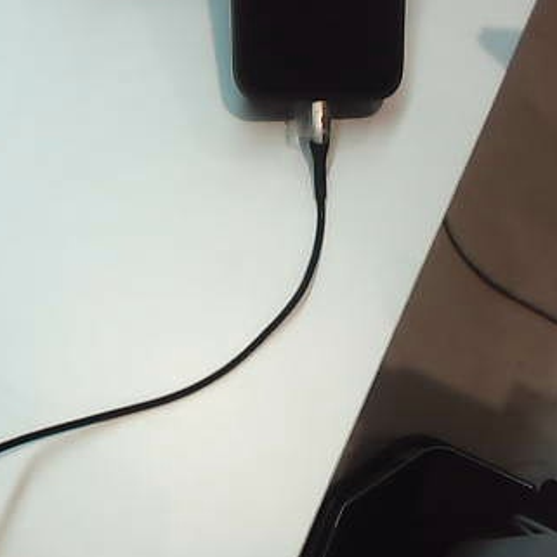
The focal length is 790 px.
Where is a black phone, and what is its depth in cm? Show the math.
Pixel: (318, 23)
Opposite edges: (233, 30), (403, 30)
Span in pixels = 403 − 233 = 170 px
Physical span ≈ 8.0 cm
Depth = focal length × physical span ÷ span in pixels = 790 × 8.0 ÷ 170 = 37.2 cm
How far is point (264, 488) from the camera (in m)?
0.35
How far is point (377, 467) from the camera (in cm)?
104.5
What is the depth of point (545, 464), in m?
1.14
